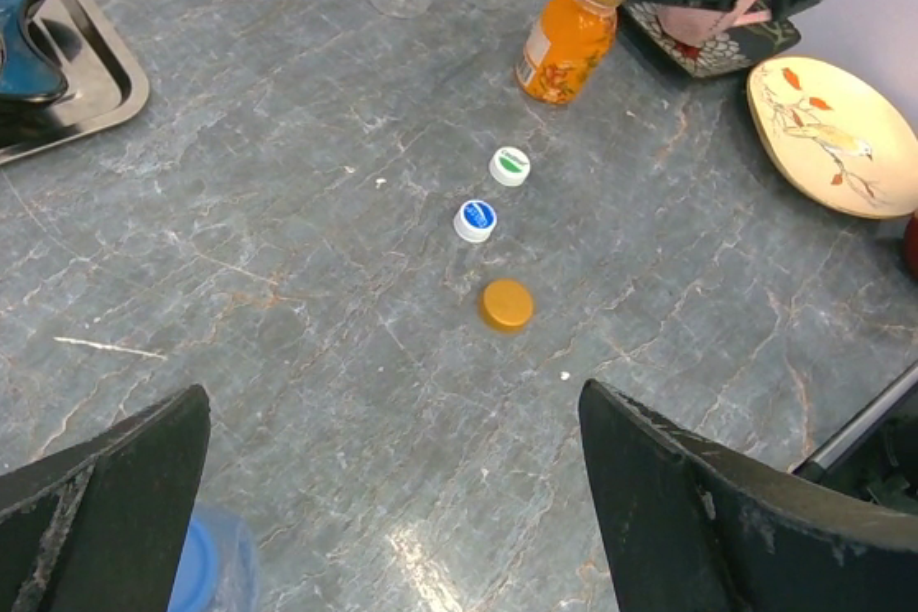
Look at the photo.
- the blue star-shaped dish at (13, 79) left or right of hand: left
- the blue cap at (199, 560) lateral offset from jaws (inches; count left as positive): 2.0
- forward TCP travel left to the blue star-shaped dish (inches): 12.3
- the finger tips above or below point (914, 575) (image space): above
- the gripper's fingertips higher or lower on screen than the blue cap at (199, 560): higher
